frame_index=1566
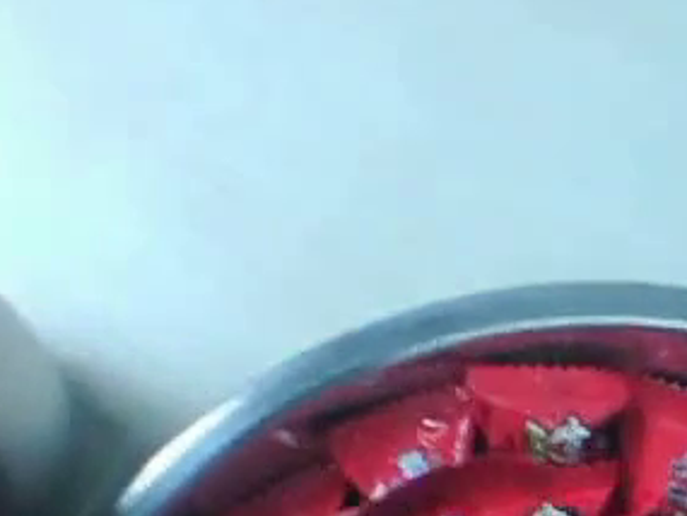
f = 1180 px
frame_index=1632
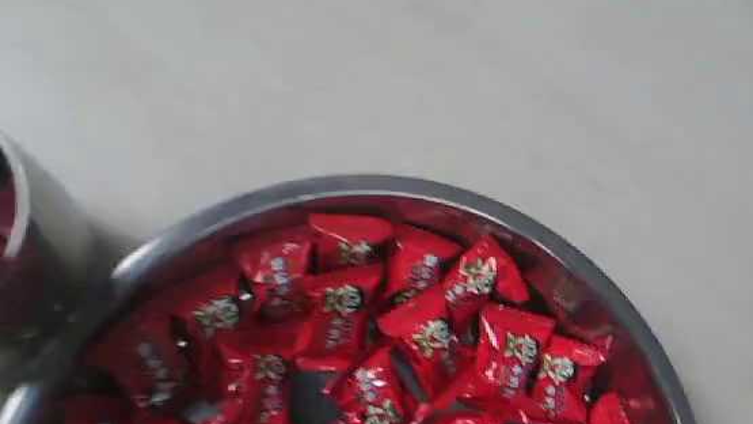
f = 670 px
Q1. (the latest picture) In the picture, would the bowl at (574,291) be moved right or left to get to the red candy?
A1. Left

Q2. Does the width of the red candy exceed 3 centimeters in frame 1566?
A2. No

